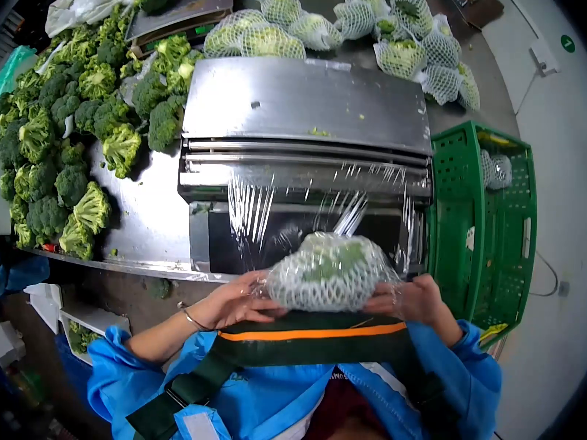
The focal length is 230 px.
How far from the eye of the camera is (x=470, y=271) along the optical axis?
389 mm

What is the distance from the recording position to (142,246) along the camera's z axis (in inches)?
20.39

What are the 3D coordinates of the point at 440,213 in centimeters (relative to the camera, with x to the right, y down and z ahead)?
(38.5, -1.4, 50.1)

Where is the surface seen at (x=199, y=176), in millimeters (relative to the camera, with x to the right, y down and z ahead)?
(-165, -76, 369)

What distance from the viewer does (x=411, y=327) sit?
22.9 cm

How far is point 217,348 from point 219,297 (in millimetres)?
73

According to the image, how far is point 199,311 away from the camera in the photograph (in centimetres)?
27.0

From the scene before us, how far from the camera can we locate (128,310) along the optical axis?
134.8 centimetres

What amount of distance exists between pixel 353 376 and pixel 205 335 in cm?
20.0

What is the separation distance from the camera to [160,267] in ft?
1.670

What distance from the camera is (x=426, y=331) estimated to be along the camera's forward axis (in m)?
0.216

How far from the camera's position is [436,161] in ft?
1.607

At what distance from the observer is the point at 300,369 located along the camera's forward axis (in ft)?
0.647

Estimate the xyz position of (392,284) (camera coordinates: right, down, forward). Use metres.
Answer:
(0.141, 0.092, 0.291)

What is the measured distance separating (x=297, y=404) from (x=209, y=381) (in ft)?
0.284
